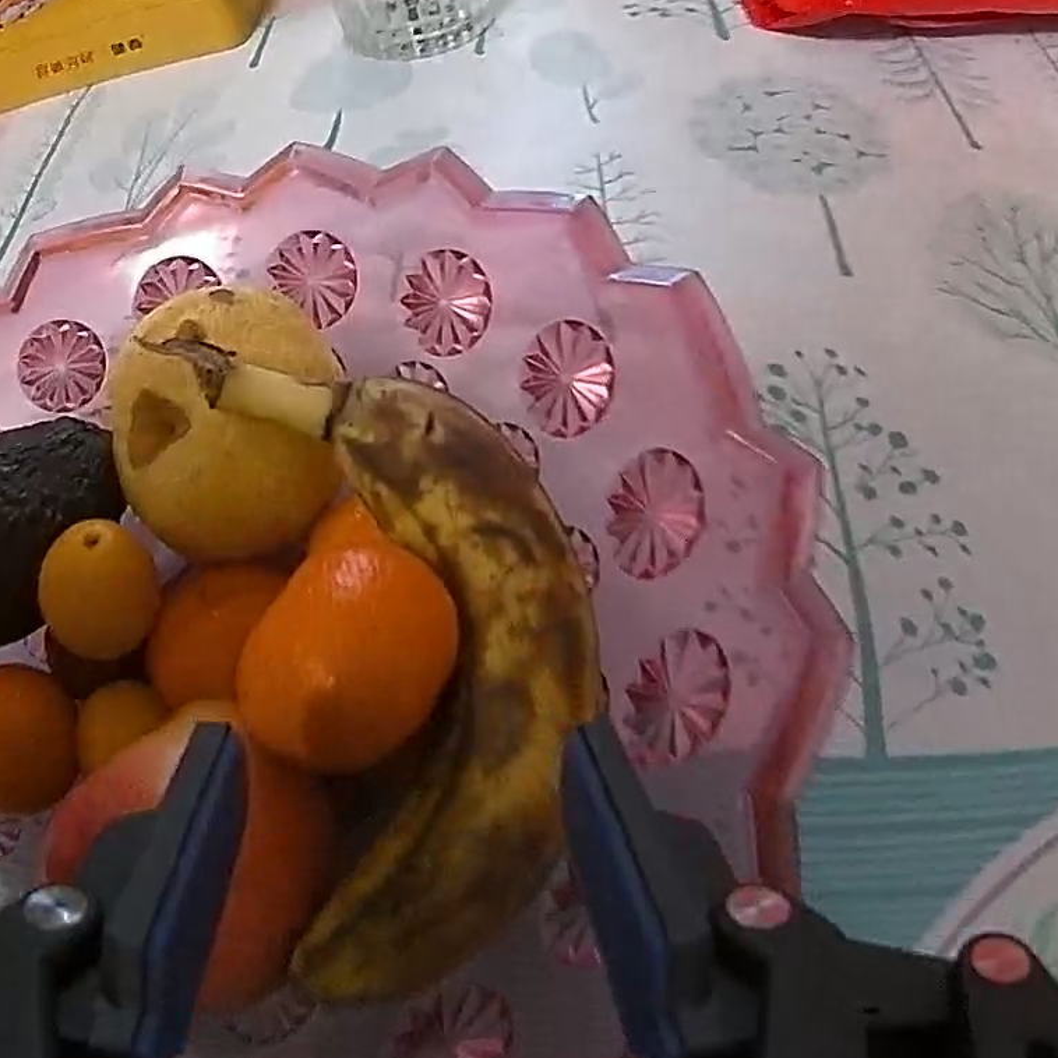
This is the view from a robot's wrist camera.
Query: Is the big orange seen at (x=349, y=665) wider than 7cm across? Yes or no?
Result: no
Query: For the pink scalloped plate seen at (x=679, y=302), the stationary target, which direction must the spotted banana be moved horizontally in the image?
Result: right
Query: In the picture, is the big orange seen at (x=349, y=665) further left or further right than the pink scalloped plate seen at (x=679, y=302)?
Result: left
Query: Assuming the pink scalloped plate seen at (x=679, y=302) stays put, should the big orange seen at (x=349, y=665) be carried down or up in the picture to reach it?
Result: up
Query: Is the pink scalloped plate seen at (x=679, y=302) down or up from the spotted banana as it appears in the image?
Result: up
